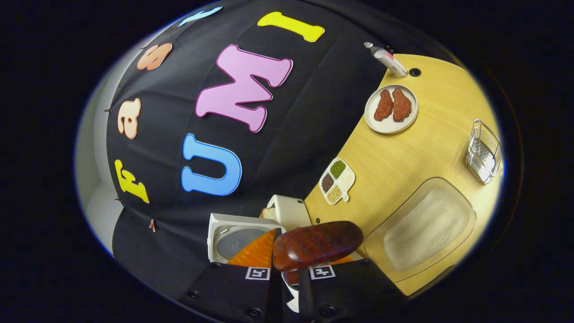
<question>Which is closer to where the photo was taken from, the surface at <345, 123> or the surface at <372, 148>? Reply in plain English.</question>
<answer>Of the surface at <345, 123> and the surface at <372, 148>, the lower depth value goes to the surface at <372, 148>.</answer>
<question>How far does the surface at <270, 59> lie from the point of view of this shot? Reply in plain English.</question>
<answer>The surface at <270, 59> is at a depth of 0.412 m.</answer>
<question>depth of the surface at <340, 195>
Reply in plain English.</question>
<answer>The surface at <340, 195> lies at roughly 0.468 m from the camera.</answer>
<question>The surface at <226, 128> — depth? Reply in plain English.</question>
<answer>Measured from the camera, the surface at <226, 128> is 0.527 m away.</answer>
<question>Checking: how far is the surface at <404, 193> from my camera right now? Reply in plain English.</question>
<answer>The surface at <404, 193> appears at a camera distance of 0.265 m.</answer>
